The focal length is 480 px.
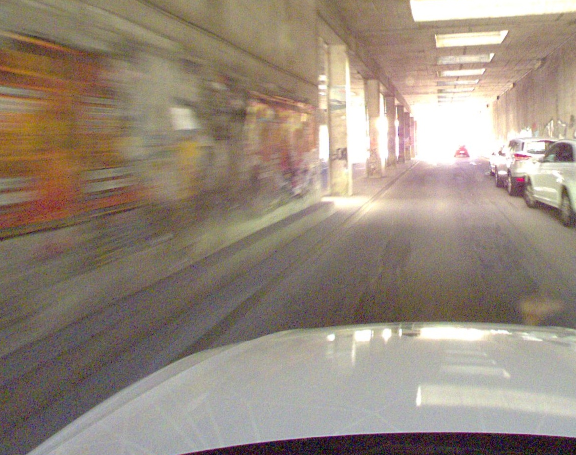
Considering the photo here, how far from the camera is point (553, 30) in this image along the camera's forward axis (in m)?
13.0

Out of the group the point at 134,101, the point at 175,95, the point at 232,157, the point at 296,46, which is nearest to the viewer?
the point at 134,101

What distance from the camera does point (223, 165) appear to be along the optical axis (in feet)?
19.2

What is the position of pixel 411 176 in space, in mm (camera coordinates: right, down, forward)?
(5636, -2168, 21395)

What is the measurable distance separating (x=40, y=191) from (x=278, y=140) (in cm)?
443

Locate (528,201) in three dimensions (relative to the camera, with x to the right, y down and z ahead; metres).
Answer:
(5.55, -0.49, 10.36)

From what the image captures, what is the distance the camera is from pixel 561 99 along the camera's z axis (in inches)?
610

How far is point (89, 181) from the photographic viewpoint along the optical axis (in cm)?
386

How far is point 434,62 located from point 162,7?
53.6 feet

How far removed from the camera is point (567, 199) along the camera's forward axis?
776 centimetres

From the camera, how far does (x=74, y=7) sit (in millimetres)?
3536

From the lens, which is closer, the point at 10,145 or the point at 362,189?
the point at 10,145

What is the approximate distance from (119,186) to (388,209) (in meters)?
7.83

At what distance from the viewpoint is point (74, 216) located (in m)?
3.77

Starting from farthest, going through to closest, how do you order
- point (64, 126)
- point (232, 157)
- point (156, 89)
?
point (232, 157) > point (156, 89) > point (64, 126)

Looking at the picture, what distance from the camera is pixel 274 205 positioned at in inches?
298

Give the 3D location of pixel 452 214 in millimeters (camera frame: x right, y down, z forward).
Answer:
(3504, -211, 9923)

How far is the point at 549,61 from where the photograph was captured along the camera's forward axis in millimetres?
16901

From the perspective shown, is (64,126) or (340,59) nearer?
(64,126)

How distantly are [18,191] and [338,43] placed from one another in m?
10.7

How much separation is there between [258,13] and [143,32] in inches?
112

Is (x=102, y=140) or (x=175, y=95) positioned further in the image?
(x=175, y=95)

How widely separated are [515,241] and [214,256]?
4.37 metres
